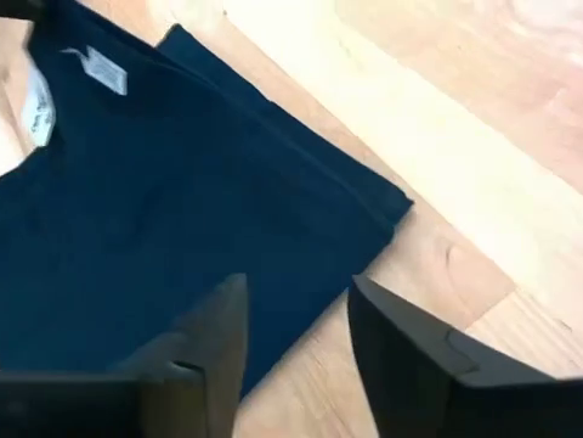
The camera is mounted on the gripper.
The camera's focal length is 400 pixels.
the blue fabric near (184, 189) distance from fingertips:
15 centimetres
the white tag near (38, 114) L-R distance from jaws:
left 20 centimetres
